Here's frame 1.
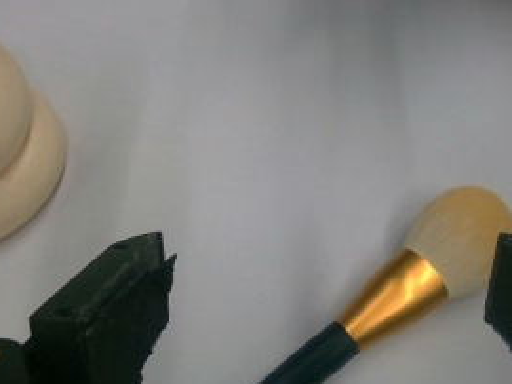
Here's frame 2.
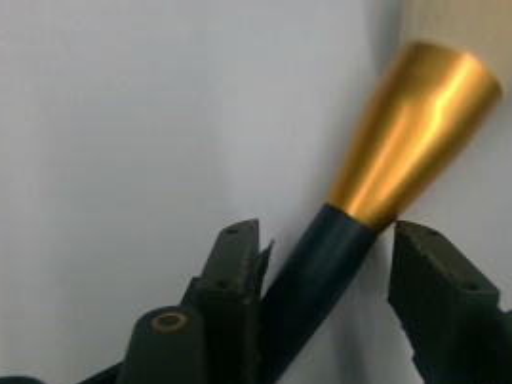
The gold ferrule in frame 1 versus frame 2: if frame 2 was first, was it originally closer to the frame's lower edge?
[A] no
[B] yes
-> A
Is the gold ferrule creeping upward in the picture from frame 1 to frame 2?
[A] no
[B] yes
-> B
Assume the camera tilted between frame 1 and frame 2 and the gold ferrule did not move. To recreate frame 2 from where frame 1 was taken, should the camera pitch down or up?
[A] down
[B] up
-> A
